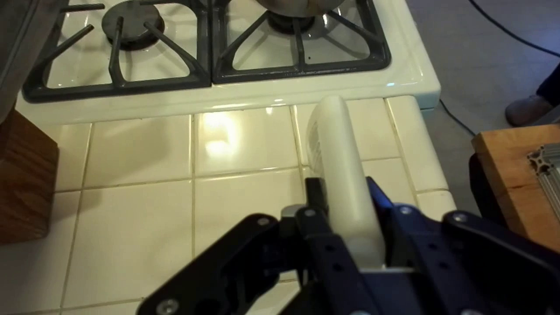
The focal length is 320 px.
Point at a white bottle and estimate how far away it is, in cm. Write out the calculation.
Pixel: (343, 166)
Opposite edges: (325, 190), (365, 179)
Apparent span = sqrt((365 - 325)^2 + (190 - 179)^2) = 41 px
Actual span ≈ 2.0 cm
Distance = focal length * actual span / apparent span = 320 * 2.0 / 41 = 15.6 cm
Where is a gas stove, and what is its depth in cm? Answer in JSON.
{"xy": [206, 83], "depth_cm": 40.0}
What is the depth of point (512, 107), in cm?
130.3
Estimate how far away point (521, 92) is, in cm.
139.0
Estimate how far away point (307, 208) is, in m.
0.13
